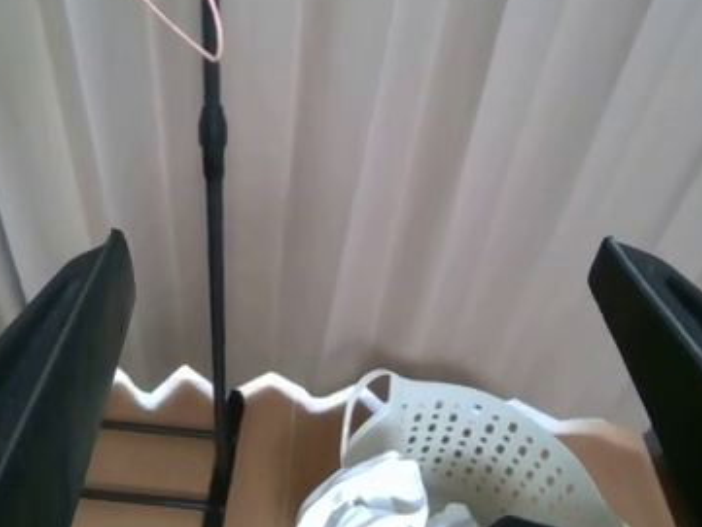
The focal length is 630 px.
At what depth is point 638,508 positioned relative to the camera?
1.39 m

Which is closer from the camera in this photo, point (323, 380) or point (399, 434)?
point (399, 434)

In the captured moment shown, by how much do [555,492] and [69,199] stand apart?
1.00 meters

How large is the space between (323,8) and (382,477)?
685mm

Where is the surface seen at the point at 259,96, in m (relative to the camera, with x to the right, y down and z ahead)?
(-0.140, -0.253, 0.968)

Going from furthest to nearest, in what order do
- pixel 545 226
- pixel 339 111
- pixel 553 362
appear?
1. pixel 553 362
2. pixel 545 226
3. pixel 339 111

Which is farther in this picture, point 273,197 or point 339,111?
point 273,197

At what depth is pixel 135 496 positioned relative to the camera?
1220 mm

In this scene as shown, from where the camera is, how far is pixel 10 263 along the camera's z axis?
1.14m

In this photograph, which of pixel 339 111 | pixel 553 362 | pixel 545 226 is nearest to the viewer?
pixel 339 111

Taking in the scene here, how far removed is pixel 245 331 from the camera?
1.33 m

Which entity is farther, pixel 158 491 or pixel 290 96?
pixel 158 491

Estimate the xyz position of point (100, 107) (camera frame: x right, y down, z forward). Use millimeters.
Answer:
(-379, -235, 947)

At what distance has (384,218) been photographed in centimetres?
113.1

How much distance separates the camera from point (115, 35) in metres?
0.90

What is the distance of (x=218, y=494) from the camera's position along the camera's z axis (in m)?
1.23

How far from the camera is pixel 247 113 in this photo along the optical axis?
38.37 inches

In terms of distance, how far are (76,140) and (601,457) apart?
4.250 feet

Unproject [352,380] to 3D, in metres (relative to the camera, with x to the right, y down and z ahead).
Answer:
(0.003, 0.271, 1.463)

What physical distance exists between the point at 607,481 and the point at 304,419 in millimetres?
695

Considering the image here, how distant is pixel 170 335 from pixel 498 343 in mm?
704

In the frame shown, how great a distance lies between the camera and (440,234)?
111.5 cm

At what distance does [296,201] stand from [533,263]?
44.8 cm
